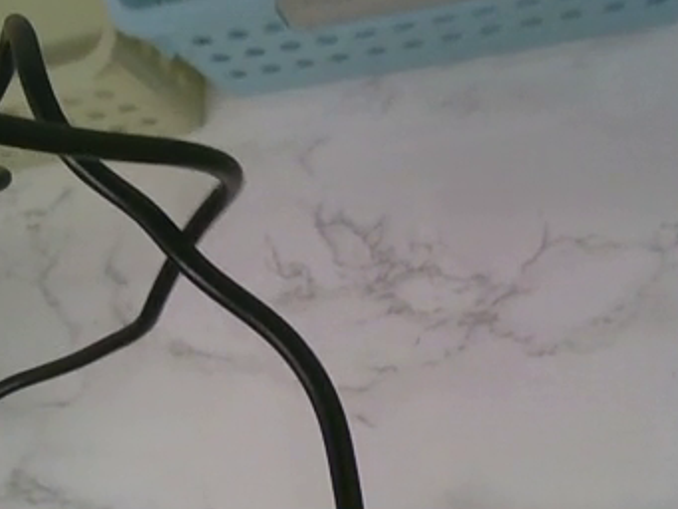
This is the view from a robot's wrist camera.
I need to know if the spot at pixel (460, 378) is closer than 0.6 m to the camera.
Options: No | Yes
=> Yes
Compute the depth of the spot at pixel (372, 374) in camera coordinates.
Options: 0.303 m | 0.142 m | 0.067 m
=> 0.303 m
Which is nearer to us in this shot, the spot at pixel (305, 177) or the spot at pixel (625, 350)?
Options: the spot at pixel (625, 350) | the spot at pixel (305, 177)
=> the spot at pixel (625, 350)
Depth ordering question: the spot at pixel (617, 50) in front of the spot at pixel (633, 506) relative to the camera?
Options: Yes | No
=> No
What's the depth to the spot at pixel (543, 358)?
Options: 0.164 m | 0.492 m | 0.284 m | 0.854 m
=> 0.284 m
Distance between the spot at pixel (460, 378) and the spot at pixel (633, 506) please
Options: 0.053 m | 0.074 m
=> 0.074 m
